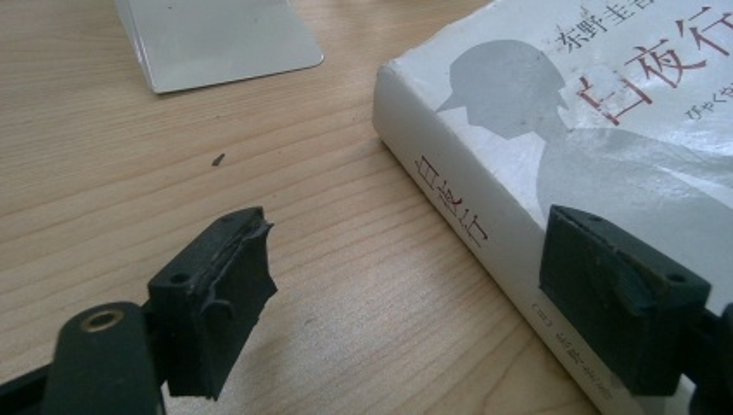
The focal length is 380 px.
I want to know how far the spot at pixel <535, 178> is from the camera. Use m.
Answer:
0.100 m
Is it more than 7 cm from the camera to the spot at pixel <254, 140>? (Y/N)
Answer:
Y
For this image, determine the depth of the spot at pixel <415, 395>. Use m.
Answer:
0.115 m
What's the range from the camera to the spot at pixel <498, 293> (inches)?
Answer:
5.4 in
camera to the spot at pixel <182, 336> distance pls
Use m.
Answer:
0.061 m
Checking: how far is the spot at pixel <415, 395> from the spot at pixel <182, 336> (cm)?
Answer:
7.9 cm
